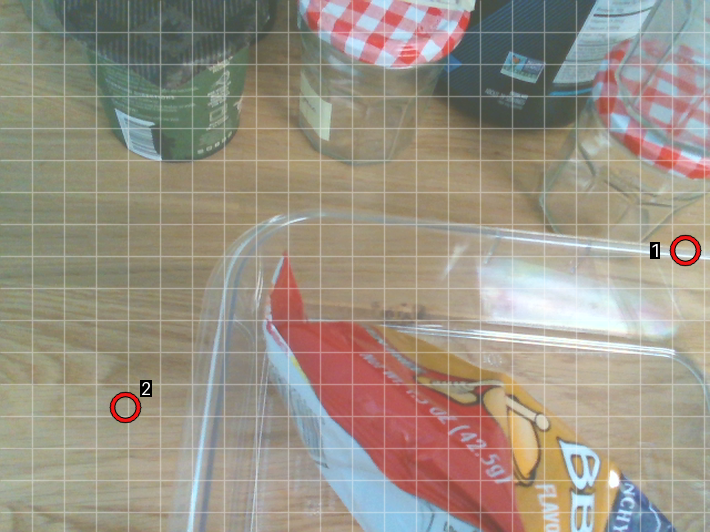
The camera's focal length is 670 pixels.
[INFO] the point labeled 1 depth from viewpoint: 29 centimetres.
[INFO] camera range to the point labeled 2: 30 centimetres.
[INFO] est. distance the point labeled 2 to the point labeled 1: 25 centimetres.
